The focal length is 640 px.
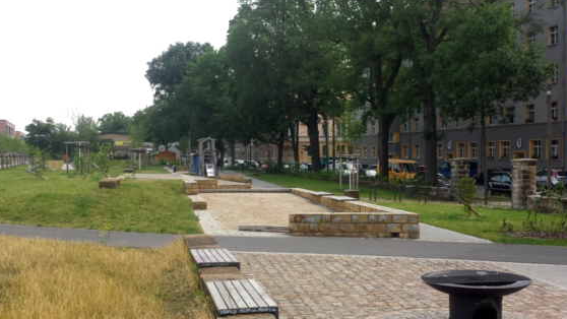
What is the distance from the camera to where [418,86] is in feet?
125

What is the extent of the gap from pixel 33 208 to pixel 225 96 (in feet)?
147

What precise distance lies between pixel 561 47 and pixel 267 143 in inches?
1193

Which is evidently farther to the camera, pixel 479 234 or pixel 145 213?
pixel 145 213

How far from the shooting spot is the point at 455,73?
3126cm

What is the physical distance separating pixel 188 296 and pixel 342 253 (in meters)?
5.04

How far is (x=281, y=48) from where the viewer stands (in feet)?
163

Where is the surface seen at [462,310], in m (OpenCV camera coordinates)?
(1.73, 1.46, 6.10)

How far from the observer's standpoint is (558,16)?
48058 millimetres

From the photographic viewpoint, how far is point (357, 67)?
38.3m

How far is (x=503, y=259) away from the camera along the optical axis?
11571mm

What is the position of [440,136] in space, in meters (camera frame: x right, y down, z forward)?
(9.07, -1.32, 36.88)

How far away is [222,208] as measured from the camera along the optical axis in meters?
21.8

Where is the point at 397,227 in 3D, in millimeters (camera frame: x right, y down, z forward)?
(2656, 1571, 14766)

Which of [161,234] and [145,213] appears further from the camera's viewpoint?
[145,213]

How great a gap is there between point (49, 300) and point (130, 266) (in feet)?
9.34

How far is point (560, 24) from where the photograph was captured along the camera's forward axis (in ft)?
157

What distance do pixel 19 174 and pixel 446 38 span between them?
27115 mm

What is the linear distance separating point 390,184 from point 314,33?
12.1 metres

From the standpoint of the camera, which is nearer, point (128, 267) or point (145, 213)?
point (128, 267)

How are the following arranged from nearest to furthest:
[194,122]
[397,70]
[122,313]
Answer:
[122,313] < [397,70] < [194,122]

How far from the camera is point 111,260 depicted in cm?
954

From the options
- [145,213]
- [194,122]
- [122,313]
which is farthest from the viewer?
[194,122]
